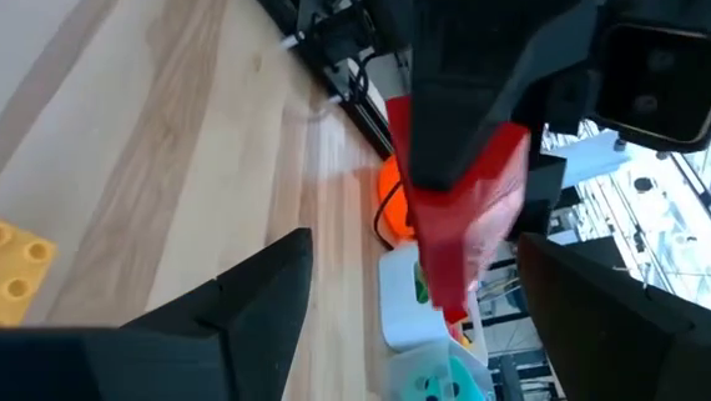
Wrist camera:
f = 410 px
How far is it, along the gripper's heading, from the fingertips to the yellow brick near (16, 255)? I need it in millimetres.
45 mm.
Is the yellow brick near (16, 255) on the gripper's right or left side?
Left.
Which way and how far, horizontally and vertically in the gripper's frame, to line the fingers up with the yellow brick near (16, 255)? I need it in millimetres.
Left by 156 mm; down by 31 mm.
